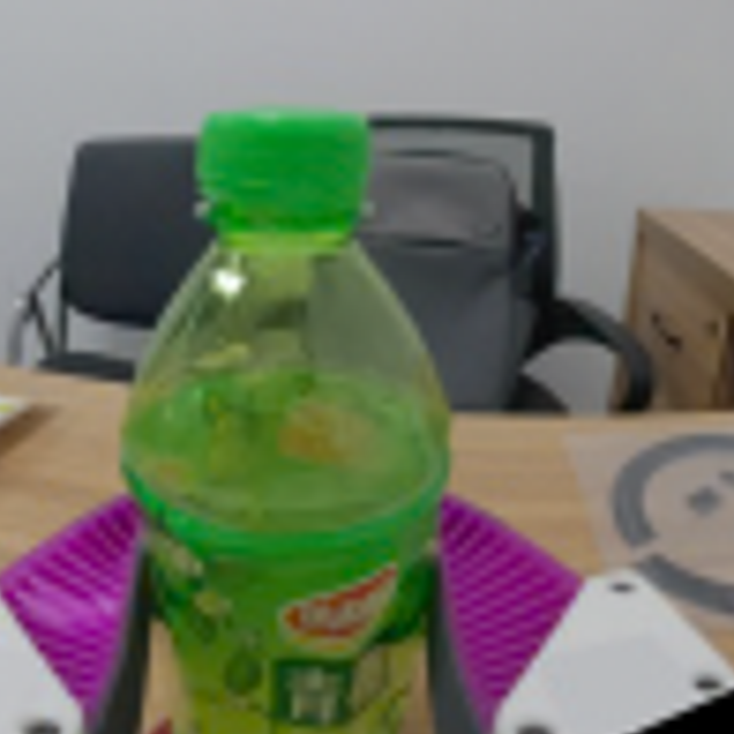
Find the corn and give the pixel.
Can't see any corn

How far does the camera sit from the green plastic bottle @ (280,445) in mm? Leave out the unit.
104

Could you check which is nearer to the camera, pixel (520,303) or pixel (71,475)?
pixel (71,475)

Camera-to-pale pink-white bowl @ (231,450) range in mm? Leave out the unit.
No pale pink-white bowl visible

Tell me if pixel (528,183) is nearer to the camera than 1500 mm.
Yes

